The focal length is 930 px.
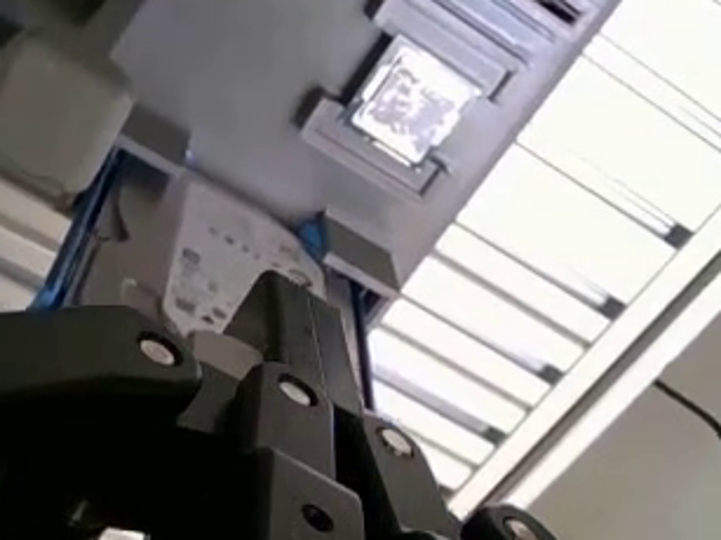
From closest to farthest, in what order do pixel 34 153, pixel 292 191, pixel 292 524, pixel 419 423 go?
pixel 292 524
pixel 34 153
pixel 292 191
pixel 419 423

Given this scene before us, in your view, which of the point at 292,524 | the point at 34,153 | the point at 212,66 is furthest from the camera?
the point at 212,66

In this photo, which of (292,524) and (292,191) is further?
(292,191)

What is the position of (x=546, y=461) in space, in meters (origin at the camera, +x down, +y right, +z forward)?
(0.091, 0.087, 0.445)

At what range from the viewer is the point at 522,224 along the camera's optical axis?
0.391m

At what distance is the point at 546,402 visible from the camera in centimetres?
43.2

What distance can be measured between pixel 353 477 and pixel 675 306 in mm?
330

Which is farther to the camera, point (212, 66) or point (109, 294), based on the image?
point (212, 66)

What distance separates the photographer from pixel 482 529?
11.6cm

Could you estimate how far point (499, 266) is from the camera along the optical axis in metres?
0.398

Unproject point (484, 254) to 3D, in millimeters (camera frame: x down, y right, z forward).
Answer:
(-6, 50, 395)

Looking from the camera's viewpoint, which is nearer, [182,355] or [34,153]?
[182,355]

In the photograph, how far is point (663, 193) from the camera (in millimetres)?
391

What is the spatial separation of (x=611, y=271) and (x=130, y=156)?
0.673 feet

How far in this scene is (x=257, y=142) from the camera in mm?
356

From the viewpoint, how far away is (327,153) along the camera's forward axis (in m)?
0.361

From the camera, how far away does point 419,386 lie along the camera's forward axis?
1.384 feet

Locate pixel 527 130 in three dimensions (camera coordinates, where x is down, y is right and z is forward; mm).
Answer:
(-53, 63, 372)

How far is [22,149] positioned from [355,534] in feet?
0.499

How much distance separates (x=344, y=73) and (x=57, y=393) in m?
0.272

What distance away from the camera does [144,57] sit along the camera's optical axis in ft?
1.109

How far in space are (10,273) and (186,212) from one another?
10.6 cm

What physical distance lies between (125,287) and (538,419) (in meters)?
0.238
